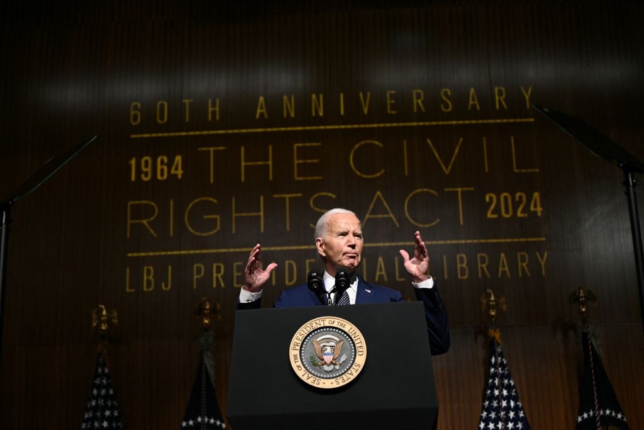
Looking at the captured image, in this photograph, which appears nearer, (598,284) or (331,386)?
(331,386)

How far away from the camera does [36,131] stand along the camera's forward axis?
6.73 metres

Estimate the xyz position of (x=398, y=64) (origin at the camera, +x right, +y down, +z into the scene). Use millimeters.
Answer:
(705, -1386, 6738)

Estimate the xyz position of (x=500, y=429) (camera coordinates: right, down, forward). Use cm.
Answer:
(138, 165, 565)

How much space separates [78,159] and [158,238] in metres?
1.10

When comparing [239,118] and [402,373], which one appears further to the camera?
[239,118]

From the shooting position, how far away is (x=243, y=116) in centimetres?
666

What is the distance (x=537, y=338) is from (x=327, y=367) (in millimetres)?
4122

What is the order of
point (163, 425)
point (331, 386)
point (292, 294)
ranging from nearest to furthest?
point (331, 386) < point (292, 294) < point (163, 425)

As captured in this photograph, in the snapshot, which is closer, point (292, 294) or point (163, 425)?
point (292, 294)

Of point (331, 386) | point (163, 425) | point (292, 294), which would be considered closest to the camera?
point (331, 386)

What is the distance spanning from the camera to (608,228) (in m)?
6.26

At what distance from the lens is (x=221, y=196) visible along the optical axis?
255 inches

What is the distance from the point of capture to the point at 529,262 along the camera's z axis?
6.18 meters

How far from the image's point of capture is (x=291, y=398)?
7.48 ft

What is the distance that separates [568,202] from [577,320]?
102 cm

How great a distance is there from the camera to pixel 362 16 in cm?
686

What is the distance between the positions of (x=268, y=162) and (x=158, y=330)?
1739mm

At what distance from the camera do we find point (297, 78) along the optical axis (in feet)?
22.2

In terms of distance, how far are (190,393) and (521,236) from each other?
3.05m

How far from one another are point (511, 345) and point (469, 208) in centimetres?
121

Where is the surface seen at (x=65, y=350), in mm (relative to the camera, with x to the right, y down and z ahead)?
(-2156, 1143, 6145)

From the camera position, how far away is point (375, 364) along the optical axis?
7.57 feet
